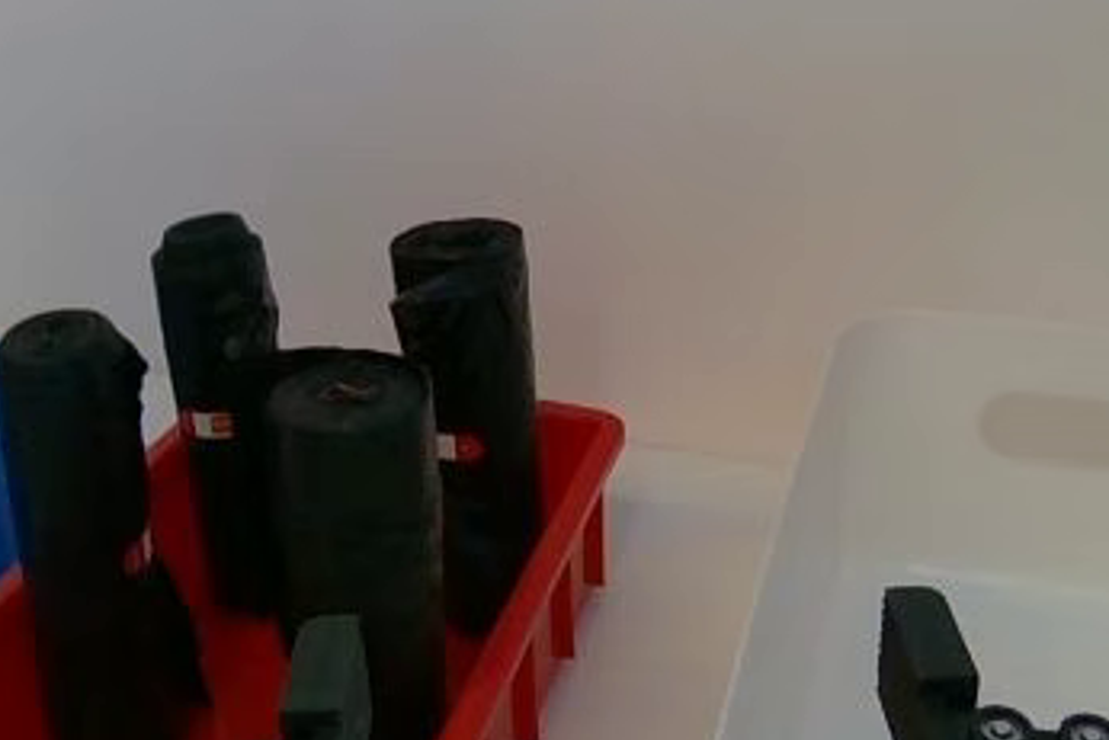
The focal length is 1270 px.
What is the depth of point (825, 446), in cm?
44.5
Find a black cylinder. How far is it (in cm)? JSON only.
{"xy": [459, 270], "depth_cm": 42.8}
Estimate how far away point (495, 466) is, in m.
0.458
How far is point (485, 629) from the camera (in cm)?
47.9
